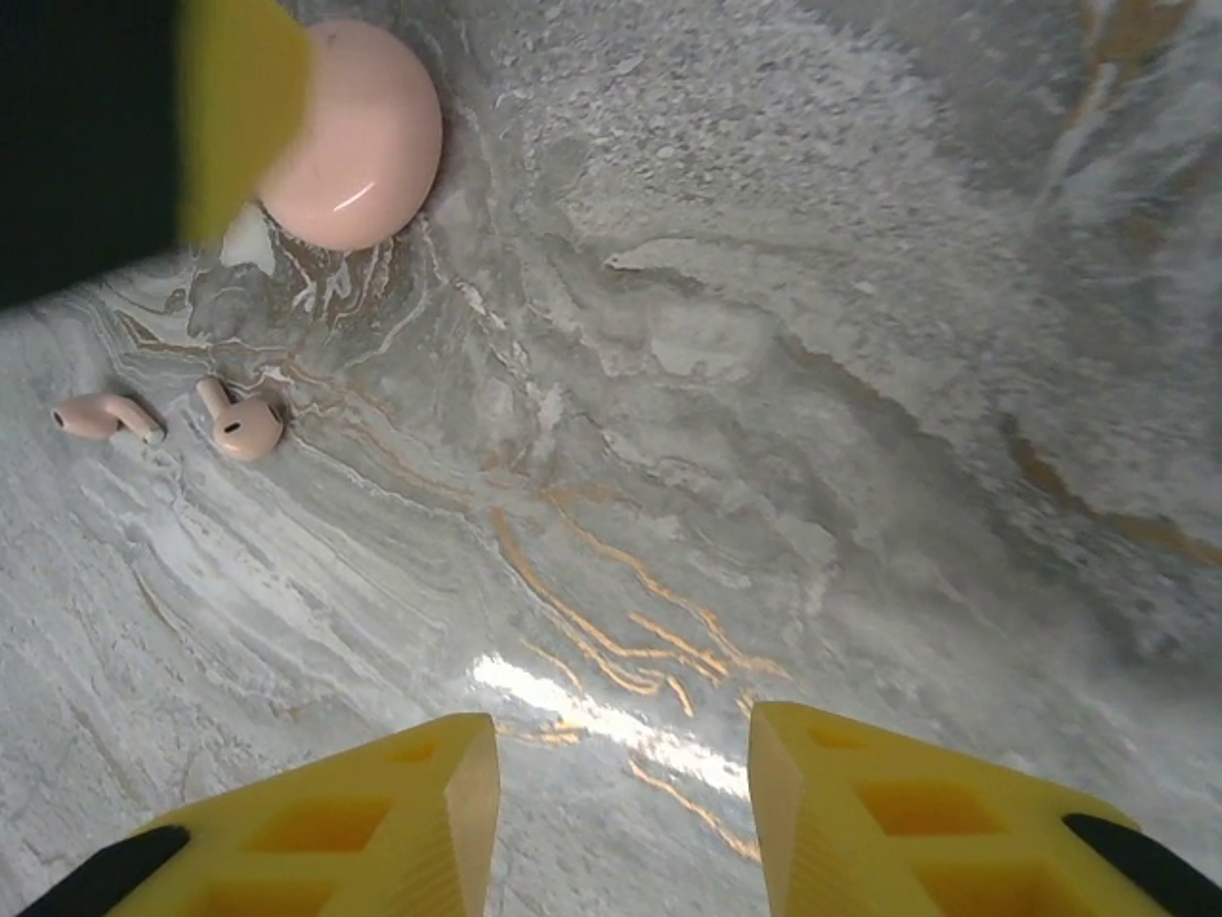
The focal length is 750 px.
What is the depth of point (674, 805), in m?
0.150
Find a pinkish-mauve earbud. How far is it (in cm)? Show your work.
Location: (86, 415)
Endpoints: (52, 415), (151, 419)
Size in the image = √((151 - 52)² + (419 - 415)²) = 99 px
True size ≈ 2.7 cm
Distance from the camera = focal length · true size / size in the image = 750 · 2.7 / 99 = 20.5 cm
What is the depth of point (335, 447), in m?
0.188
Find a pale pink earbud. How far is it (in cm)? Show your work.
Location: (249, 428)
Endpoints: (220, 447), (243, 401)
Size in the image = √((243 - 220)² + (447 - 401)²) = 51 px
True size ≈ 1.3 cm
Distance from the camera = focal length · true size / size in the image = 750 · 1.3 / 51 = 19.1 cm
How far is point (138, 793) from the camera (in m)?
0.230
